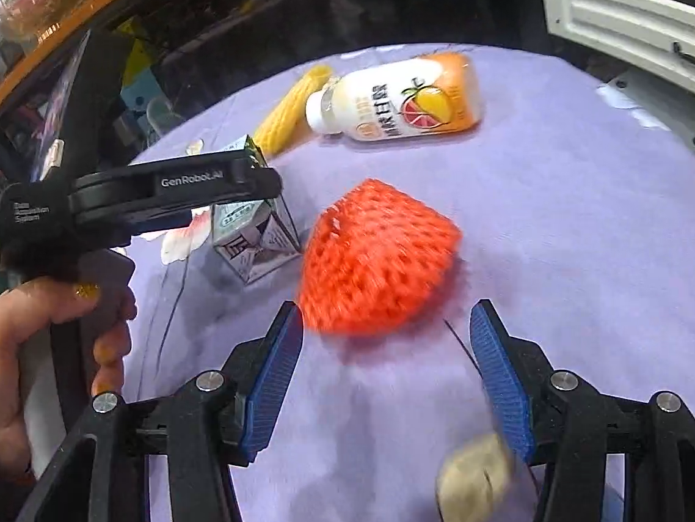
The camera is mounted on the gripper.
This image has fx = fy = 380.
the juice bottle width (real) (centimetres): 6
